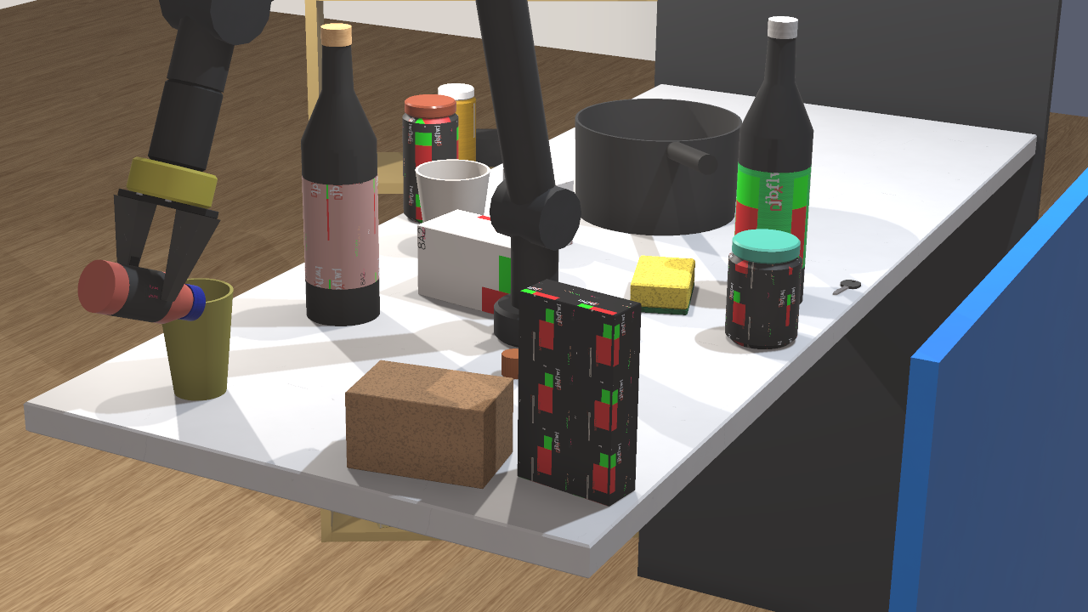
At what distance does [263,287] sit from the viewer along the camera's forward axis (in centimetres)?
204.0

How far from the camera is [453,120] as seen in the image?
2.22 meters

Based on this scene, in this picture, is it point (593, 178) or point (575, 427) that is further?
point (593, 178)

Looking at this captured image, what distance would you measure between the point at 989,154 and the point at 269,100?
3.96 m

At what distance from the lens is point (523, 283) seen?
6.160ft

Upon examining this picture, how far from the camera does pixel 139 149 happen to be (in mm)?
5652

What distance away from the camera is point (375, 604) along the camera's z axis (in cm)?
312.1

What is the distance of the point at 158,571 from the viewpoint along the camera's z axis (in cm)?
321.7

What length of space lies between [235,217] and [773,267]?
3.36m

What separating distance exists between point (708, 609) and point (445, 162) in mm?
1224

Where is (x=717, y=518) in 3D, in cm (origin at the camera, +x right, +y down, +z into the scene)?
(28.5, 34.8, 311.4)

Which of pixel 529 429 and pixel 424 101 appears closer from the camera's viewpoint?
pixel 529 429

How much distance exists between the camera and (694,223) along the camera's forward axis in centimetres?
222.9

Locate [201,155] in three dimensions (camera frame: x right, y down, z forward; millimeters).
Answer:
(-275, -121, 1527)

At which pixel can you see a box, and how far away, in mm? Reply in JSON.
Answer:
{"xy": [429, 423], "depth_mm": 1581}

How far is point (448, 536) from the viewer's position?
155.8 centimetres

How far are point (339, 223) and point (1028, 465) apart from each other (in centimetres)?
70.8

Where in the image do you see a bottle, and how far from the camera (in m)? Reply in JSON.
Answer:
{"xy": [340, 195], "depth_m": 1.887}

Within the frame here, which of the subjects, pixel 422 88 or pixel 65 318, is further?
pixel 422 88
